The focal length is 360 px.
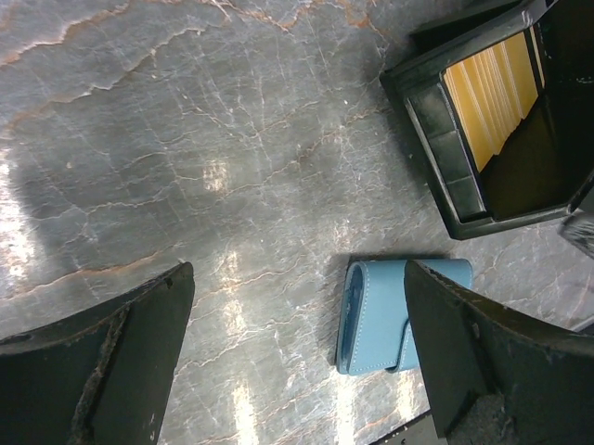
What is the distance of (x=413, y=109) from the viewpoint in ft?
0.641

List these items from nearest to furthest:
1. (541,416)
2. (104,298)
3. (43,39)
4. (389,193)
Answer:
(541,416) → (43,39) → (104,298) → (389,193)

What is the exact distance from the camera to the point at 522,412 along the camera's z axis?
0.070 m

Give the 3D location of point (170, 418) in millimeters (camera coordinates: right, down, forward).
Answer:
(-71, 104, 192)

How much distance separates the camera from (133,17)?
14.9 cm

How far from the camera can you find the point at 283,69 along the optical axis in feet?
0.612

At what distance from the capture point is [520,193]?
227 millimetres

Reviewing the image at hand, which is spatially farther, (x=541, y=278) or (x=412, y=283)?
(x=541, y=278)

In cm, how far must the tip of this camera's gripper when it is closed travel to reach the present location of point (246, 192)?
6.0

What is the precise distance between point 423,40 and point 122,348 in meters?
0.228

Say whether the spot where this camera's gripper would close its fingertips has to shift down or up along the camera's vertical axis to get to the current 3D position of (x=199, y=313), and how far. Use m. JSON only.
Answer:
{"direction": "down", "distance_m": 0.027}

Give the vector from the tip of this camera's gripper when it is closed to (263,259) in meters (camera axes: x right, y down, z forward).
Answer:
(-0.020, 0.000, 0.053)

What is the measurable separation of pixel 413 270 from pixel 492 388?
60 millimetres

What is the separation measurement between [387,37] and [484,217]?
4.89 inches

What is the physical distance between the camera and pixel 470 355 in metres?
0.091

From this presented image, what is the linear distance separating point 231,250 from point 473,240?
207 millimetres

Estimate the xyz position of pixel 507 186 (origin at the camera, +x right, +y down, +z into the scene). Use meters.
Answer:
(0.133, -0.024, 0.235)

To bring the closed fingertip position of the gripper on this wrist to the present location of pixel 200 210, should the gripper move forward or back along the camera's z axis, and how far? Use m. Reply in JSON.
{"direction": "forward", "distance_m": 0.030}

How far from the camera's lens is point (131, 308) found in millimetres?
95

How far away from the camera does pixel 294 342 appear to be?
0.736 feet

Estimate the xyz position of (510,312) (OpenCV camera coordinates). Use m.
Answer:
(0.053, 0.023, 0.092)

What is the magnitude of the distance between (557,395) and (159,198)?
0.159 metres

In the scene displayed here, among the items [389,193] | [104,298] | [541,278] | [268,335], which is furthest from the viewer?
[541,278]

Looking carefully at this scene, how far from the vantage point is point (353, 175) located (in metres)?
0.222

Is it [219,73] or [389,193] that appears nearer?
[219,73]

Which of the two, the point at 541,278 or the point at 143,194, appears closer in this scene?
the point at 143,194

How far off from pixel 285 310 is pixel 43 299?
0.393 feet
